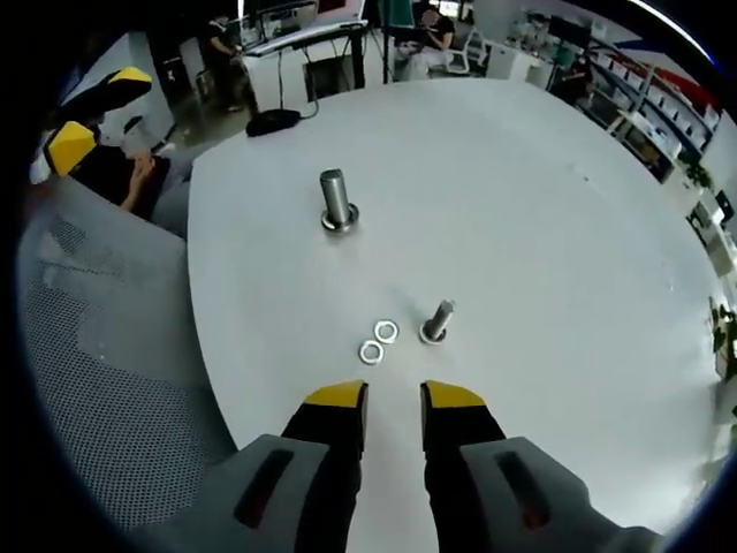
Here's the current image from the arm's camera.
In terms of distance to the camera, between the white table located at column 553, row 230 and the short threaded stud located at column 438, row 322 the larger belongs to the white table.
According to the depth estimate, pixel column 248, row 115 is 2101 mm from the camera.
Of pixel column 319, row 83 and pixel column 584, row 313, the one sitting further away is pixel column 319, row 83.
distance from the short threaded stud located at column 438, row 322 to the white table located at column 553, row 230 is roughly 205 mm
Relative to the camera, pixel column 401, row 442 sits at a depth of 143 mm.
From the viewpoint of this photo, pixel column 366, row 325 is 188 mm away.
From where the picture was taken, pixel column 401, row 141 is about 318 mm away.
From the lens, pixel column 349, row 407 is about 82 mm away.
